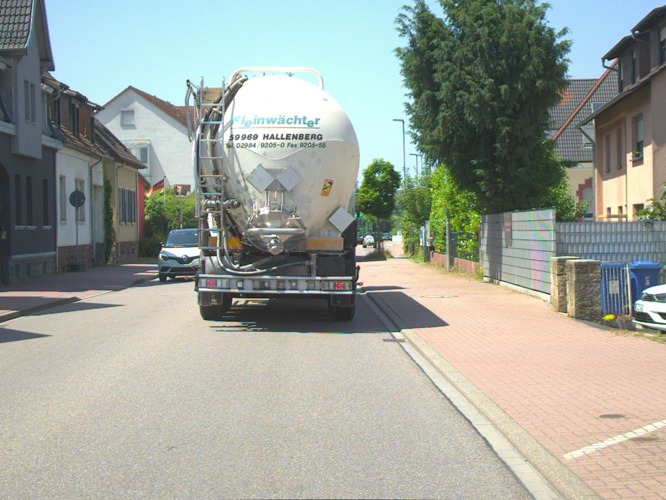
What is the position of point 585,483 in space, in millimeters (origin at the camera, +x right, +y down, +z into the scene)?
(1484, 1357, 8383)

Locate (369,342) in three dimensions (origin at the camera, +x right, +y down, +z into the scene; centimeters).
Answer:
(50, 124, 1933)

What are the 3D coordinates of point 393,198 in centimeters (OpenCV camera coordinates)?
(311, -261, 7317)

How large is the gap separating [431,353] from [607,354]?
2319mm

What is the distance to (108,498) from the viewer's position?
7952 mm

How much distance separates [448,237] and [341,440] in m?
47.7

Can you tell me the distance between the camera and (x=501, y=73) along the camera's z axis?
32.9 meters

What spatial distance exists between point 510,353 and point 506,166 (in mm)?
17631

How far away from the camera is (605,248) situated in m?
27.5

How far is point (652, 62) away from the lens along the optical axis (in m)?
49.5

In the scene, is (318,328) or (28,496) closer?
(28,496)

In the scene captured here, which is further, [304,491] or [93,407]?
[93,407]

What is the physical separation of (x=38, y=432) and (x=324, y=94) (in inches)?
432

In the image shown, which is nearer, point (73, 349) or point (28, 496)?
point (28, 496)

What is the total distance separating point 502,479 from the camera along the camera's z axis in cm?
862

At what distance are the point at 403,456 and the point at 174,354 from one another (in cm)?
776

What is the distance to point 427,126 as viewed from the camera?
35.6 m

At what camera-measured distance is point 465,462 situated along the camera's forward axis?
30.8 feet

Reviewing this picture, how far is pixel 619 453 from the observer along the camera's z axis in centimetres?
935

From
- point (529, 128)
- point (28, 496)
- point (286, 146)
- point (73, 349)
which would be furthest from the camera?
point (529, 128)

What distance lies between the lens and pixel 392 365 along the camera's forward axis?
16005 millimetres

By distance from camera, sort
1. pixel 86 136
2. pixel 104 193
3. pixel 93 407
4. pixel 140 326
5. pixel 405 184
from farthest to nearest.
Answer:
pixel 405 184 > pixel 104 193 > pixel 86 136 > pixel 140 326 > pixel 93 407

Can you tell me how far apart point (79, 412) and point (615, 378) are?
5328 mm
